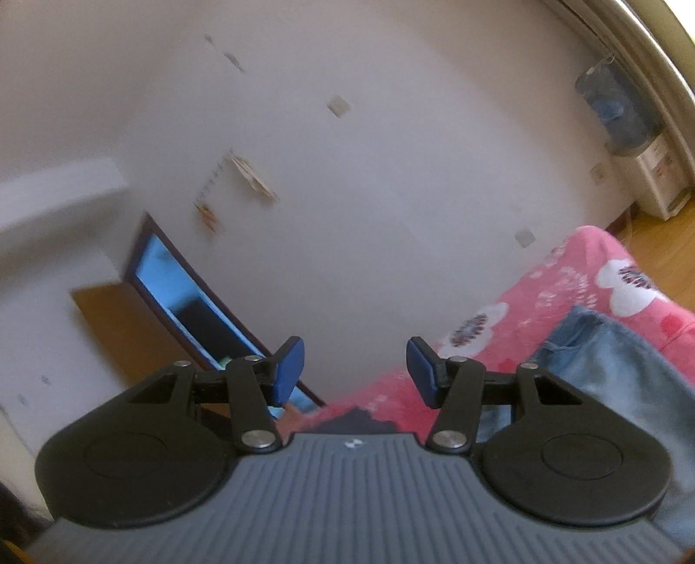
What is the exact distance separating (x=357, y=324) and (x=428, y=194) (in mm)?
842

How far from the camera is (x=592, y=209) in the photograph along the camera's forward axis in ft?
4.228

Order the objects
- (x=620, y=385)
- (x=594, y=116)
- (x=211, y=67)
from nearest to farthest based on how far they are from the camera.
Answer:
(x=620, y=385) < (x=594, y=116) < (x=211, y=67)

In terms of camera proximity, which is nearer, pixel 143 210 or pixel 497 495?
pixel 497 495

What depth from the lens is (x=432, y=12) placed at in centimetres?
112.9

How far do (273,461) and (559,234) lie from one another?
1.720 metres

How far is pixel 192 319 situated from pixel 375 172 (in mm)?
1831

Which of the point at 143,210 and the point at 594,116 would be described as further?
the point at 143,210

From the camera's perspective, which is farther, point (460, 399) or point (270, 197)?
point (270, 197)

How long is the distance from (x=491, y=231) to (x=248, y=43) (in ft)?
5.513

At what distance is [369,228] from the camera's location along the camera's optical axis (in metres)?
1.650

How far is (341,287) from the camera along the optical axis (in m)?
1.823

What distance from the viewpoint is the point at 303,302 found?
193.0cm

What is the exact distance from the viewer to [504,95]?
3.970 ft

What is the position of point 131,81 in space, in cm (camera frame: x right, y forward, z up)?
(-152.8, 153.0, 134.3)

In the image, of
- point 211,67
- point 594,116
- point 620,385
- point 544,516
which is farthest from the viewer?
point 211,67

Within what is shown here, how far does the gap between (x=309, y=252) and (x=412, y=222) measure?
23.19 inches

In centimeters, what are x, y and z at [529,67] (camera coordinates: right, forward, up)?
(80.7, 110.7, 97.0)

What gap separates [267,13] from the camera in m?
1.319

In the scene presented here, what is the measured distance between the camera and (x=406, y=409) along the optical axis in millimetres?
774

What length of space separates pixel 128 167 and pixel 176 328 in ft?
4.441

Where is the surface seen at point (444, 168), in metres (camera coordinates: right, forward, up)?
(0.423, 1.435, 0.514)

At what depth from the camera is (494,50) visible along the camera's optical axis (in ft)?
3.703
